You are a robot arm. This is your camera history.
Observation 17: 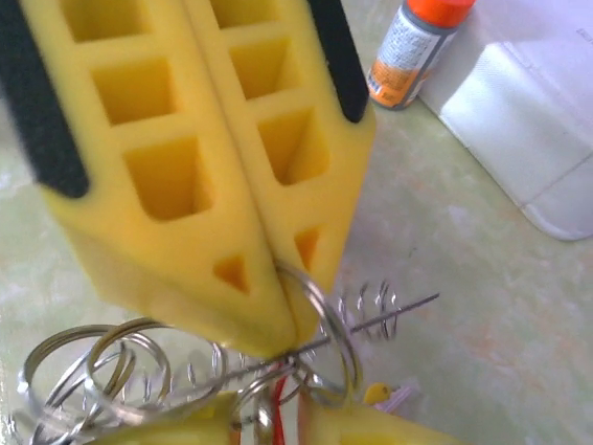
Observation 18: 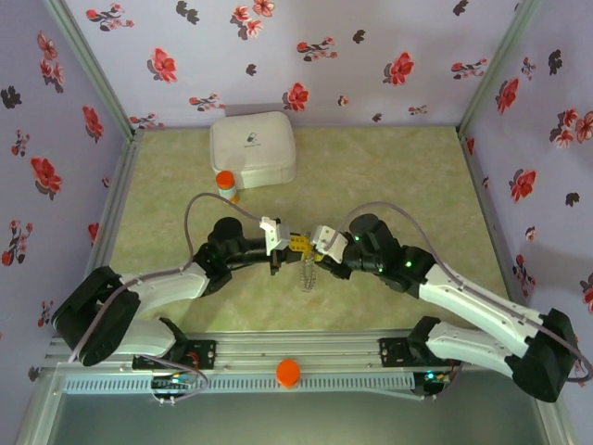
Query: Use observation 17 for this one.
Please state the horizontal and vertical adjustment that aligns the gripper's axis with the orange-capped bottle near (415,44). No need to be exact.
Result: 128 mm to the right; 86 mm up.
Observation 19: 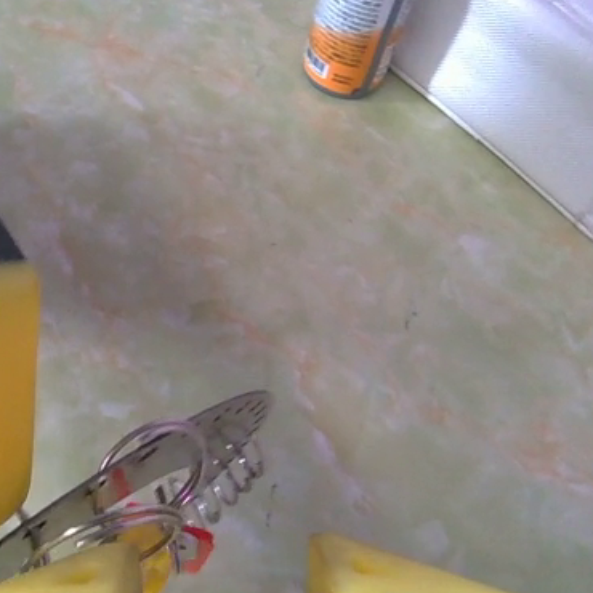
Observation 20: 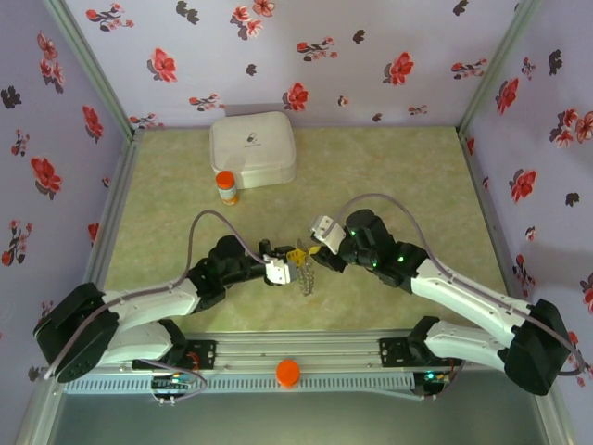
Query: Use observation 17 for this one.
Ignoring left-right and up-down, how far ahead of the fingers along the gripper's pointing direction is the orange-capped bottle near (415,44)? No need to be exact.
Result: 313 mm.
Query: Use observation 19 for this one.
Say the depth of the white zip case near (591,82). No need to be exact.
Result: 306 mm.
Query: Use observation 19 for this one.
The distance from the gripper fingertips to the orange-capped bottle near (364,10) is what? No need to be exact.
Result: 331 mm.
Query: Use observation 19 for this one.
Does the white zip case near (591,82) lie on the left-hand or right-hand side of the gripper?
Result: Right.
